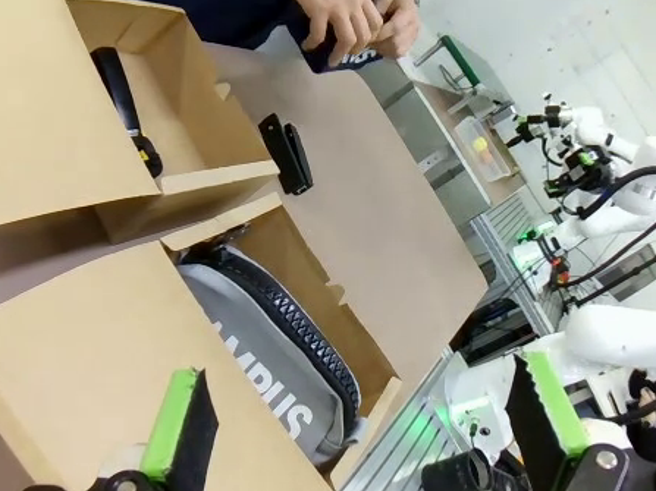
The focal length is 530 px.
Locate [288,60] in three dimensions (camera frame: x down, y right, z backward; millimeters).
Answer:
(-341, -74, -941)

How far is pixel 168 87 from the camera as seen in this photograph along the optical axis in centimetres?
61.8

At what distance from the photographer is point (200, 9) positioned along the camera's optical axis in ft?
2.45

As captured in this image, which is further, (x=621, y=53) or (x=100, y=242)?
(x=621, y=53)

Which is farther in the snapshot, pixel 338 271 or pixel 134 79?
pixel 338 271

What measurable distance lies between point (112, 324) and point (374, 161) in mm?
763

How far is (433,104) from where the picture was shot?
203.5 centimetres

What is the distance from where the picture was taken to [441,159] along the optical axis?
84.39 inches

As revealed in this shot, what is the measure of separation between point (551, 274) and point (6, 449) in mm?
2141

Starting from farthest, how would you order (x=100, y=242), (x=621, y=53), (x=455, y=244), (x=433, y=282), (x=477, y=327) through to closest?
(x=621, y=53)
(x=477, y=327)
(x=455, y=244)
(x=433, y=282)
(x=100, y=242)

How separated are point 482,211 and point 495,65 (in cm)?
181.6

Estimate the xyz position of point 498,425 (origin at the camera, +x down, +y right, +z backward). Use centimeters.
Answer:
(36.6, 34.3, -99.9)

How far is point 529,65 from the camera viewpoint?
3250mm

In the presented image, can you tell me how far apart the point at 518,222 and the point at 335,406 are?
89.73 inches

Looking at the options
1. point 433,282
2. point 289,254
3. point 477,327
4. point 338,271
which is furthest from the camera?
point 477,327

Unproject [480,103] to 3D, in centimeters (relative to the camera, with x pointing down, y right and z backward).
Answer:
(-69.5, 74.6, -247.1)

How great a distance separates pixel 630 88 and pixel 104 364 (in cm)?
354.8

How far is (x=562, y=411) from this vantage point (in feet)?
0.36

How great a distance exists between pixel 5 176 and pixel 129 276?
10.8cm

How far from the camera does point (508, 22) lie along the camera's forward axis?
3.23 meters

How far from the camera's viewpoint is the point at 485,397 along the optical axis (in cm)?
99.5

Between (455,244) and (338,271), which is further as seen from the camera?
(455,244)

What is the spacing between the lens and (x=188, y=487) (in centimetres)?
10.6
